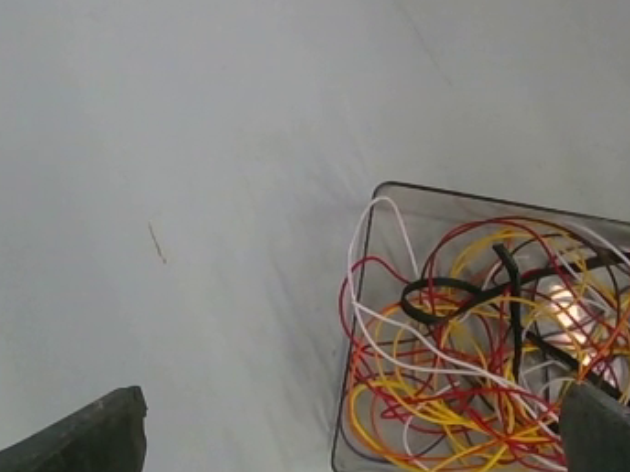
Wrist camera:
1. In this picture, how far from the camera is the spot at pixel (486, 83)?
17.9 inches
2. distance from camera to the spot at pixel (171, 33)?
18.0 inches
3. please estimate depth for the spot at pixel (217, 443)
16.4 inches
